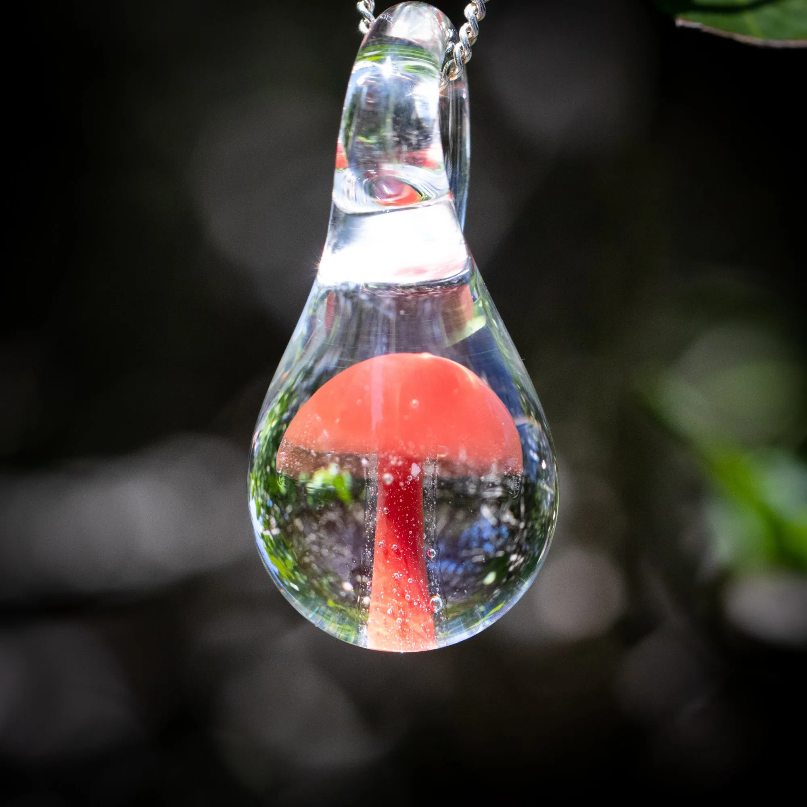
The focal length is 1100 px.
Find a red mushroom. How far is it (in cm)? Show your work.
Location: (402, 445)
Endpoints: (398, 649), (407, 353)
Size in pixels = √((407 − 398)² + (649 − 353)²) = 296 px
Actual size ≈ 1.9 cm
Distance = focal length × actual size / size in pixels = 1100 × 1.9 / 296 = 7.1 cm
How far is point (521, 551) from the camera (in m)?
0.074
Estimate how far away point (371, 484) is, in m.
0.070
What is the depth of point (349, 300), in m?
0.073
